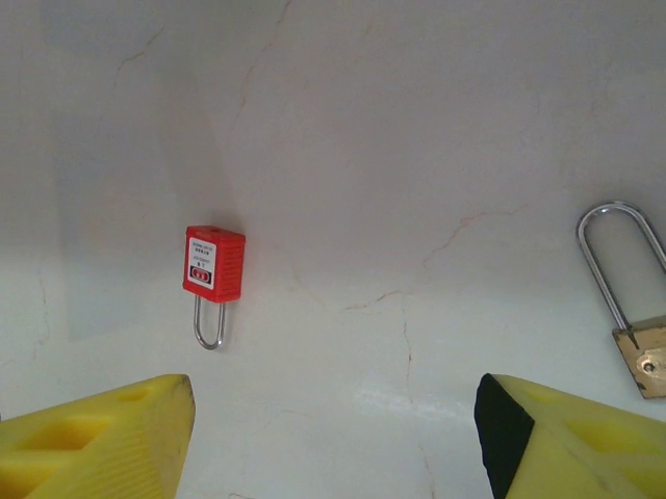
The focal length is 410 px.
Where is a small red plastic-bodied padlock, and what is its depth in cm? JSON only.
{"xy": [213, 250], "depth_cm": 26.4}
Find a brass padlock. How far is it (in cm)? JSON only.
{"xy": [641, 340], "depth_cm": 14.7}
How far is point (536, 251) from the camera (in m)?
0.174
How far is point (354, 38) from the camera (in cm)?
21.6
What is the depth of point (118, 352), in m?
0.386
